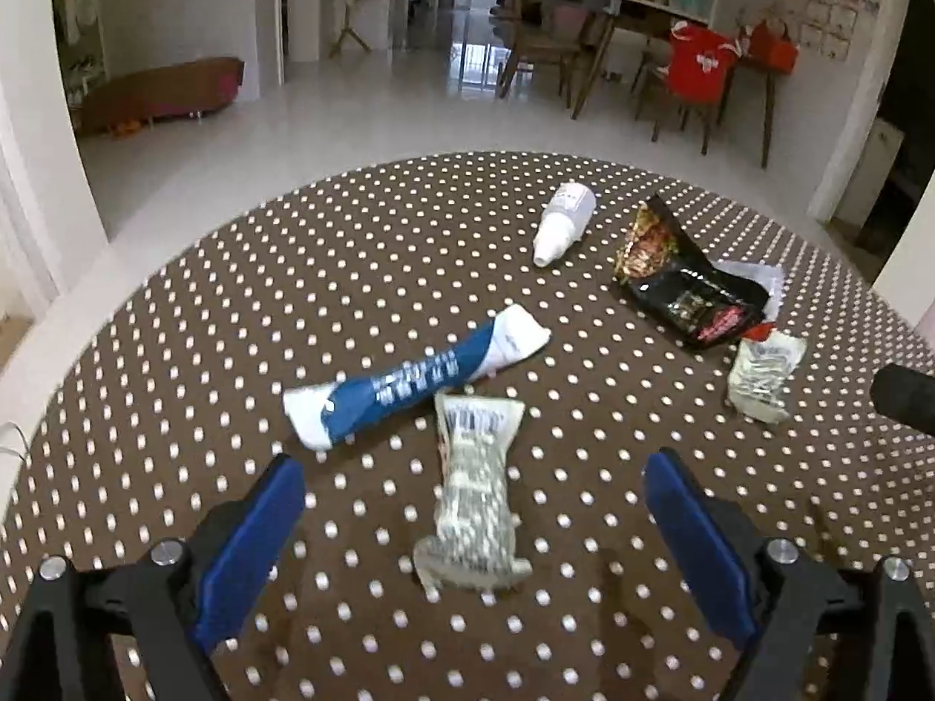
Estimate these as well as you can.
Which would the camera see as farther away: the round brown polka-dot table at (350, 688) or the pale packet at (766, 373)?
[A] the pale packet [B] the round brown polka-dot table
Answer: A
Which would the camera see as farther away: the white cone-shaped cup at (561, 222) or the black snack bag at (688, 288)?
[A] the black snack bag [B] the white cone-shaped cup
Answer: B
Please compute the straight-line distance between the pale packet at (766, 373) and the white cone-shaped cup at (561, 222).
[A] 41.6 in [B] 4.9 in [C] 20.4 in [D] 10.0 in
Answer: B
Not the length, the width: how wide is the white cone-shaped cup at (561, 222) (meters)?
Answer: 0.024 m.
